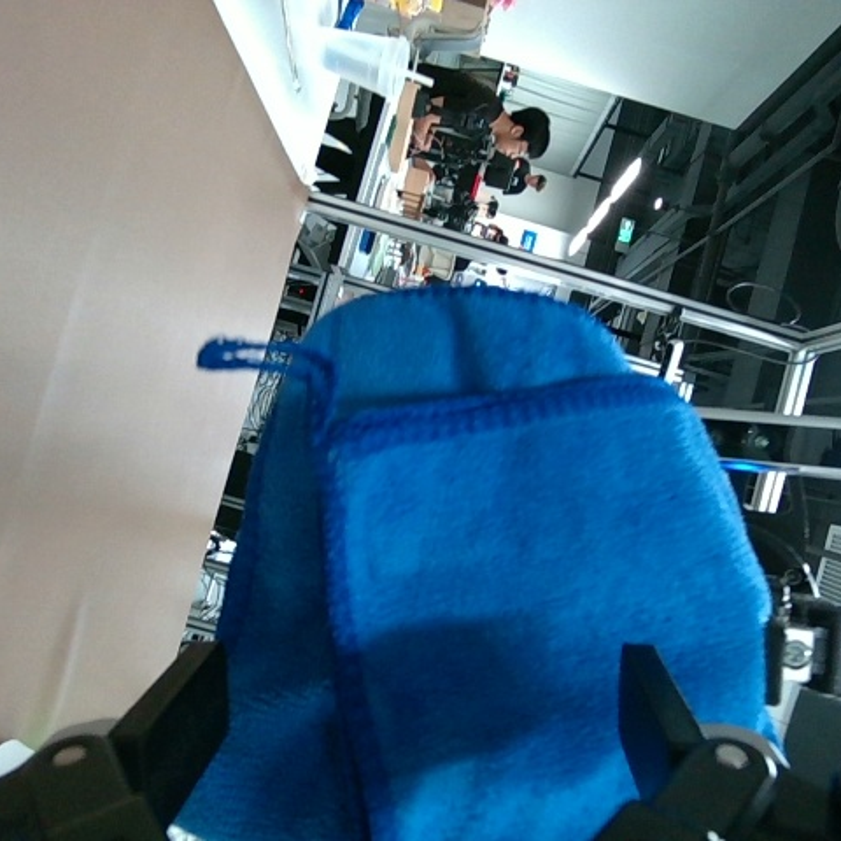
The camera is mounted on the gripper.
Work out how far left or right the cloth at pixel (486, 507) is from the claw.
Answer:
Maybe 1.5 centimetres to the right.
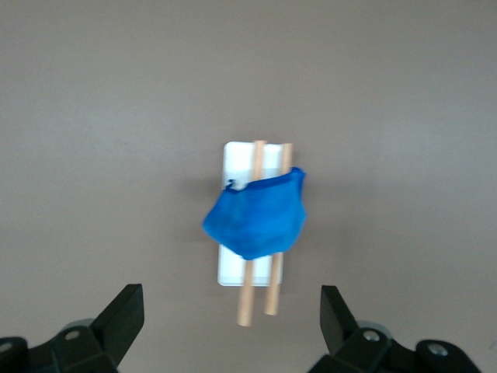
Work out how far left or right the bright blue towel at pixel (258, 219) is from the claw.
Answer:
Maybe 1.9 centimetres to the right.
